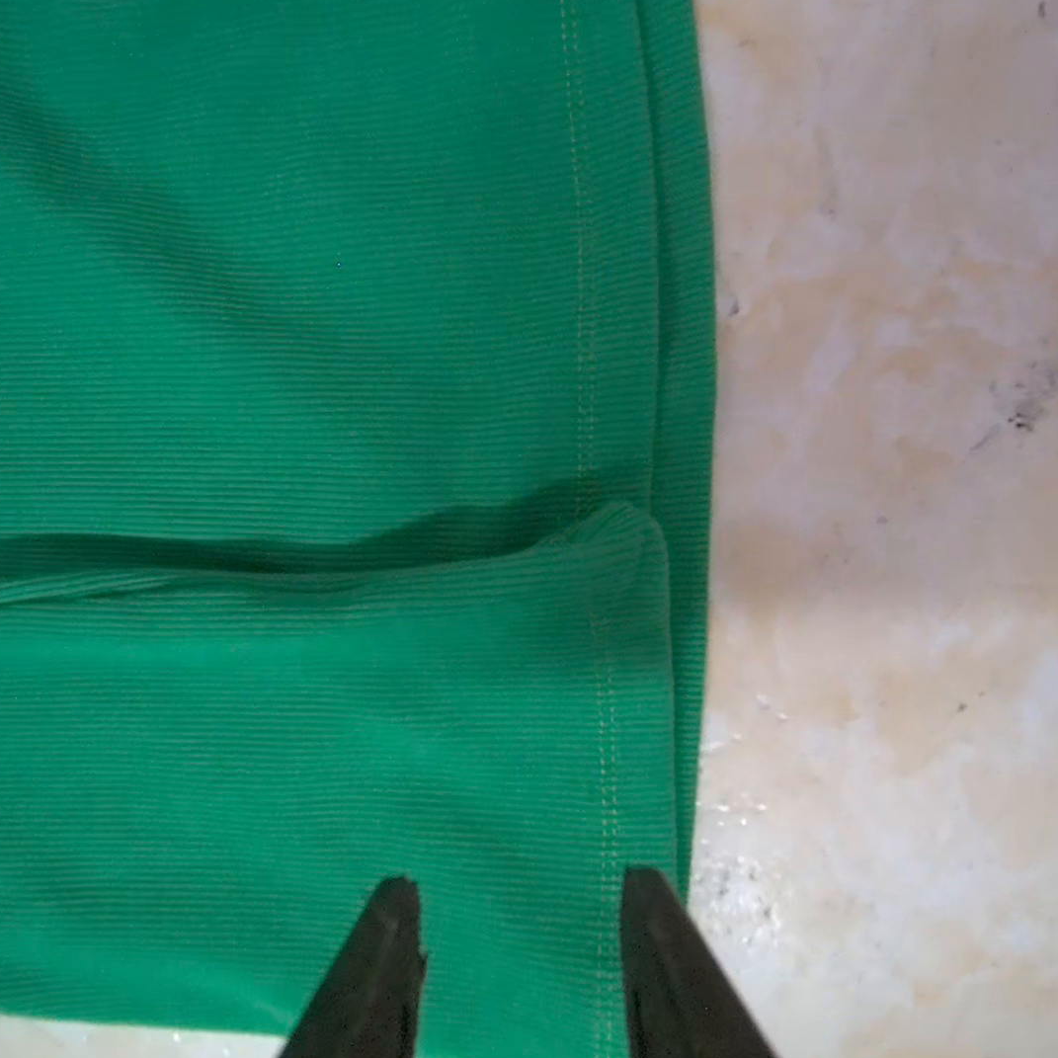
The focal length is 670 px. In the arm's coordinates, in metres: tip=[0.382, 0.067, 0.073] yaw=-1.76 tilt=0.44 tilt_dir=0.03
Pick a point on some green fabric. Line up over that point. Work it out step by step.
Green fabric: at (73, 383)
Where the gripper would land: (534, 784)
Error right in the image ≈ -0.105 m
Error up in the image ≈ 0.084 m
Image right, in the arm's axes = (cos(yaw), sin(yaw)) = (cos(-1.76), sin(-1.76)) = (-0.188, -0.982)
Image up, in the arm's axes = (-sin(yaw), cos(yaw)) = (0.982, -0.188)
Move = error right × image right + error up × image up = -0.105 × (-0.188, -0.982) + 0.084 × (0.982, -0.188) = (0.102, 0.087) m
New position = tip + move = (0.382, 0.067) + (0.102, 0.087) = (0.484, 0.154) m
Distance to move = √(0.102² + 0.087²) = 0.134 m
Lined up to begin with (within 0.02 m)? 0.134 ≥ 0.02, so no
